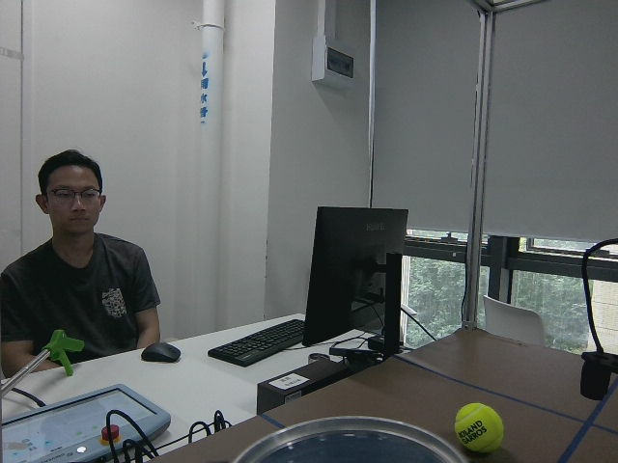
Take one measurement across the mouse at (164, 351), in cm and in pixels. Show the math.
True size ≈ 9.9 cm
Edge pixels: (143, 350), (180, 353)
Size in pixels = √((180 − 143)² + (353 − 350)²) = 37 px
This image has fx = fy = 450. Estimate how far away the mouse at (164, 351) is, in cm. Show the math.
Distance = focal length × true size ÷ size in pixels = 450 × 9.9 ÷ 37 = 120.4 cm
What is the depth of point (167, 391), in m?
1.036
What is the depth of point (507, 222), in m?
2.519
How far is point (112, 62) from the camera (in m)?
2.314
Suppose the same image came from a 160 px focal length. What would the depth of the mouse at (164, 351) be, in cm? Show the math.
Distance = focal length × true size ÷ size in pixels = 160 × 9.9 ÷ 37 = 42.8 cm
